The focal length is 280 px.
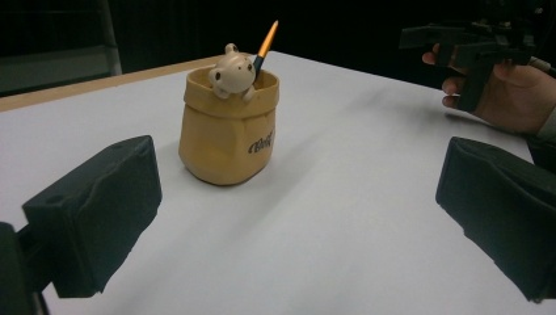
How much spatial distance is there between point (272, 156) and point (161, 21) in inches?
90.28

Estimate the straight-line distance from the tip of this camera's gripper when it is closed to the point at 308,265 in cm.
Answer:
8.6

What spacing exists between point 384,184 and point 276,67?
0.394m

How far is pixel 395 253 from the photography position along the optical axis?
0.616 ft

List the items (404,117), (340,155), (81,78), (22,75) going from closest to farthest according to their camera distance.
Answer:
(340,155)
(404,117)
(22,75)
(81,78)

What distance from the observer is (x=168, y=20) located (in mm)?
2168

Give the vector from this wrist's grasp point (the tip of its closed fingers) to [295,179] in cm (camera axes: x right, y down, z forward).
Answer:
(0.6, 1.3, 13.6)

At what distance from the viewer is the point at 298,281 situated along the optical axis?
0.163 metres

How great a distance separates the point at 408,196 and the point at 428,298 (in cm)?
9.9

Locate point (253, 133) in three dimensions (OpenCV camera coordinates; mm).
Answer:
(-17, -18, 216)

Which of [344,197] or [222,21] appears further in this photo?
[222,21]

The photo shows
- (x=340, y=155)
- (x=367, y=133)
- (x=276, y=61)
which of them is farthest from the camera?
(x=276, y=61)

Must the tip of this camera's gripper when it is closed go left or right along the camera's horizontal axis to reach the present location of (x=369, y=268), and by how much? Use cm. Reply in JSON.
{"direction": "right", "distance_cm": 4.7}

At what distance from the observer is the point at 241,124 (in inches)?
8.06

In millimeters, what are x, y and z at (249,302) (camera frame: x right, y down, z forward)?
(-14, 77, 149)

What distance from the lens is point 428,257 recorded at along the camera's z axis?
18.8cm

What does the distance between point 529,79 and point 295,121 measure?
0.276 meters

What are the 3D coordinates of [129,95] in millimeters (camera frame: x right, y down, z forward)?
(-192, -80, 368)

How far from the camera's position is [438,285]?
170 millimetres

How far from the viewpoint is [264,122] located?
22.2cm

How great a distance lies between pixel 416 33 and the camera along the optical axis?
0.374 m

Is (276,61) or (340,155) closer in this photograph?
(340,155)

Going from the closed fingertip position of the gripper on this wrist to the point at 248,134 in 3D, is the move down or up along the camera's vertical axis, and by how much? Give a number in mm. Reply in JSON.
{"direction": "up", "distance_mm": 23}

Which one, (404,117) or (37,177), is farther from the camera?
(404,117)

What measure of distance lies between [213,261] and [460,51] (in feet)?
1.019

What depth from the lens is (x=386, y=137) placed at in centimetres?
34.3
